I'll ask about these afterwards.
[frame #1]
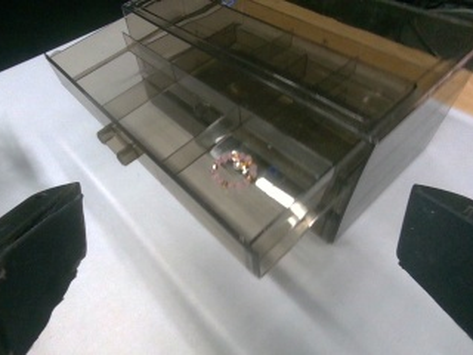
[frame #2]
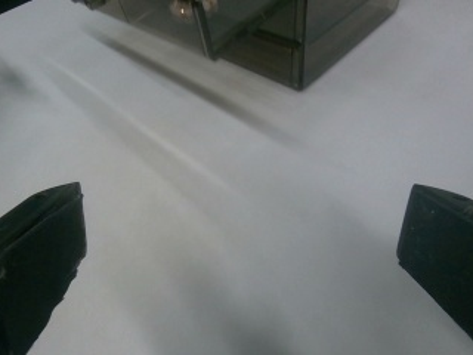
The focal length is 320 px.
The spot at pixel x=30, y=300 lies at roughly 2.4in from the camera.
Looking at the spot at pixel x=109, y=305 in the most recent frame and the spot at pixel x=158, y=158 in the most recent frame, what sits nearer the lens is the spot at pixel x=109, y=305 in the most recent frame.
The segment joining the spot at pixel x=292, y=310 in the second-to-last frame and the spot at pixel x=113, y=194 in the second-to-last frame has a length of 6.7in.
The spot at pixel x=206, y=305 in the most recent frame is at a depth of 6.0in.
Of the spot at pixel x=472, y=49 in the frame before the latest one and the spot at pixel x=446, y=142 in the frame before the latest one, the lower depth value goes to the spot at pixel x=472, y=49 in the frame before the latest one.
